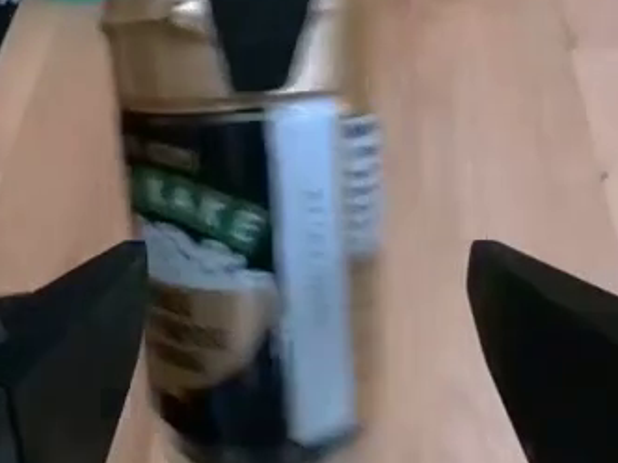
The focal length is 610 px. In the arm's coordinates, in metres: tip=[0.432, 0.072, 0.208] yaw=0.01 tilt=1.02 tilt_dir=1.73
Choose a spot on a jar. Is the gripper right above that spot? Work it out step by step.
Jar: at (241, 270)
Going straight down, the gripper lands at: (322, 289)
Offset right in the image ≈ -0.015 m
Offset up in the image ≈ 0.004 m
Image right, in the arm's axes = (cos(yaw), sin(yaw)) = (cos(0.01), sin(0.01)) = (1.000, 0.010)
Image up, in the arm's axes = (-sin(yaw), cos(yaw)) = (-0.010, 1.000)
Move = offset right × image right + offset up × image up = -0.015 × (1.000, 0.010) + 0.004 × (-0.010, 1.000) = (-0.015, 0.004) m
Target = tip + move = (0.432, 0.072) + (-0.015, 0.004) = (0.417, 0.076) m
Length of the move = √((-0.015)² + 0.004²) = 0.016 m
Lined up (within 0.02 m)? 0.016 < 0.02, so yes
